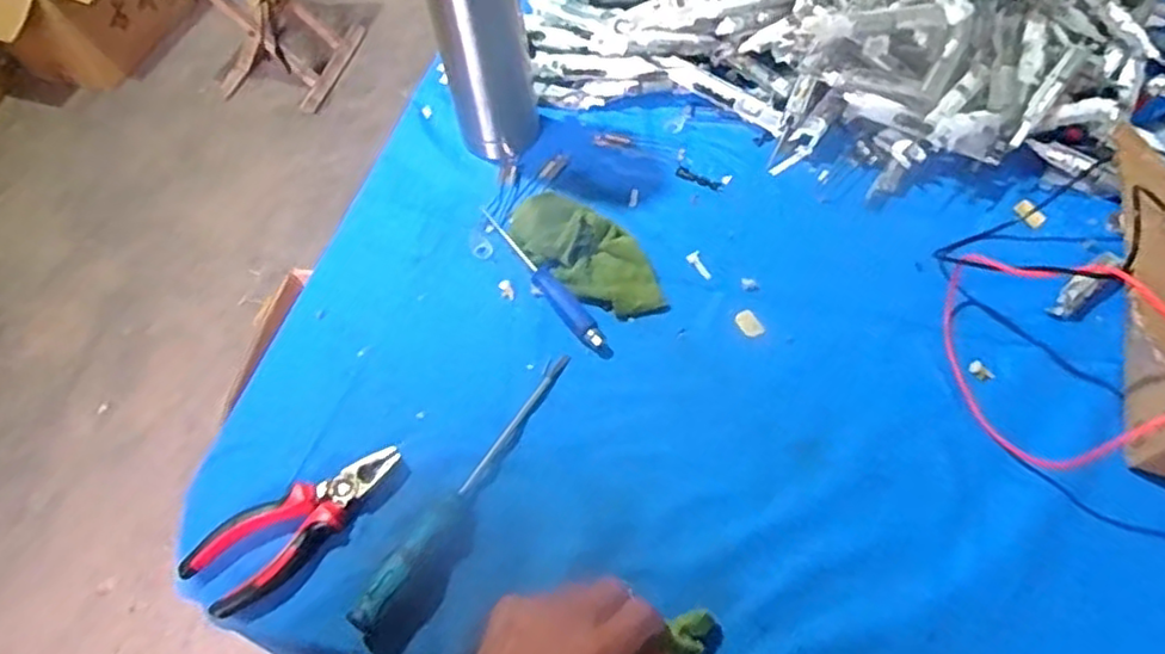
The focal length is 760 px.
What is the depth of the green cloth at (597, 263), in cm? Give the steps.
Opposite edges: (524, 198), (663, 312)
True size across the view ≈ 15.7 cm
Size in the image = sqrt((663 - 524)^2 + (312 - 198)^2) = 180 px
Depth = focal length * true size / size in the image = 760 * 15.7 / 180 = 66.3 cm
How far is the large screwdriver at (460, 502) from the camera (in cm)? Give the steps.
Opposite edges: (569, 360), (353, 625)
True size across the view ≈ 24.9 cm
Size in the image = sqrt((569 - 353)^2 + (625 - 360)^2) = 342 px
Depth = focal length * true size / size in the image = 760 * 24.9 / 342 = 55.3 cm
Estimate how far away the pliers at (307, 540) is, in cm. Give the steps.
Opposite edges: (207, 610), (401, 454)
True size across the view ≈ 18.0 cm
Size in the image = sqrt((401 - 207)^2 + (610 - 454)^2) = 249 px
Depth = focal length * true size / size in the image = 760 * 18.0 / 249 = 54.9 cm
